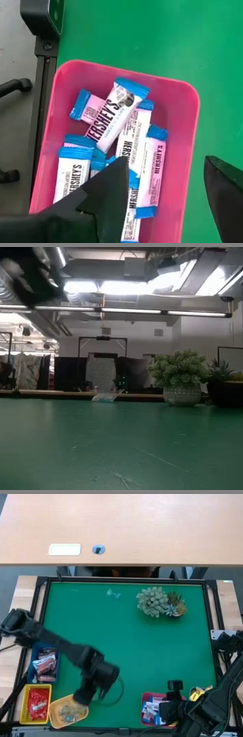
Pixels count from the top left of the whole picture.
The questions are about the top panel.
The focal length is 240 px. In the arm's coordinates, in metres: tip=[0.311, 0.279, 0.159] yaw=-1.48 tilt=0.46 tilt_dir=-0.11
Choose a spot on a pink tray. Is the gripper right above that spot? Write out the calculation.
Pink tray: at (188, 139)
Spot straight below the gripper: (141, 158)
Error right in the picture ≈ 0.041 m
Error up in the picture ≈ 0.019 m
Picture right, in the arm's axes = (cos(yaw), sin(yaw)) = (cos(-1.48), sin(-1.48)) = (0.091, -0.996)
Picture up, in the arm's axes = (-sin(yaw), cos(yaw)) = (0.996, 0.091)
Move = error right * picture right + error up * picture up = 0.041 * (0.091, -0.996) + 0.019 * (0.996, 0.091) = (0.023, -0.039) m
Goal = tip + move = (0.311, 0.279) + (0.023, -0.039) = (0.334, 0.240) m
Distance to move = sqrt(0.023^2 + (-0.039)^2) = 0.045 m
Lined up (within 0.02 m)? 0.045 >= 0.02, so no
